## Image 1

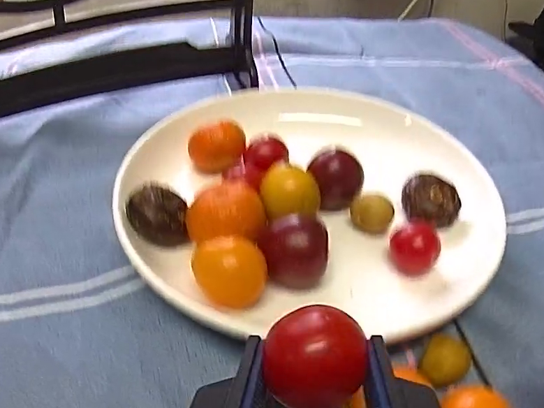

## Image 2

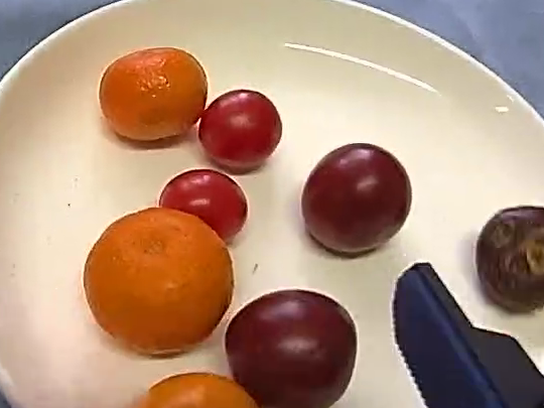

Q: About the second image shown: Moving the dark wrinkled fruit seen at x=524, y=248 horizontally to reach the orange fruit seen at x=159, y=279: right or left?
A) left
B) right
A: A
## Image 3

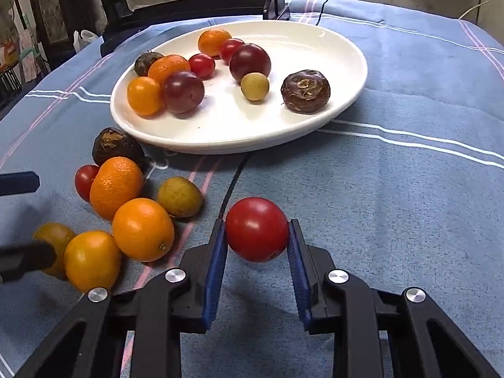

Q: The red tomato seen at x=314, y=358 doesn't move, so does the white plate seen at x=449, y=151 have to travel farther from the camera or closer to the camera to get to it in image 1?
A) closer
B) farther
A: A
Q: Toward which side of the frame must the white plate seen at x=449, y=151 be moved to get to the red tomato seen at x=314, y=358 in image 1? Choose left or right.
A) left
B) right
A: A
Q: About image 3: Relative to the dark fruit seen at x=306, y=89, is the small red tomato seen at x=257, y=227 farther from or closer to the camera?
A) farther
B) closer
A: B
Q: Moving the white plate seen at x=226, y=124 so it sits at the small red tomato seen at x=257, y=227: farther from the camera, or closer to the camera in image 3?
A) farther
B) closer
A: B
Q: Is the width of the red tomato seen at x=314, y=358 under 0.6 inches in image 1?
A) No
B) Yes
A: A
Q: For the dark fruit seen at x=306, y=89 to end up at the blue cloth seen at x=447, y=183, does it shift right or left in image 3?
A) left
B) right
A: B
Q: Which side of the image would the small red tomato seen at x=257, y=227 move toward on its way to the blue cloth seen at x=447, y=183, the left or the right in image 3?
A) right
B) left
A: A
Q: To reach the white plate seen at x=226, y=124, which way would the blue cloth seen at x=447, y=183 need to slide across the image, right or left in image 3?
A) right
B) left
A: B
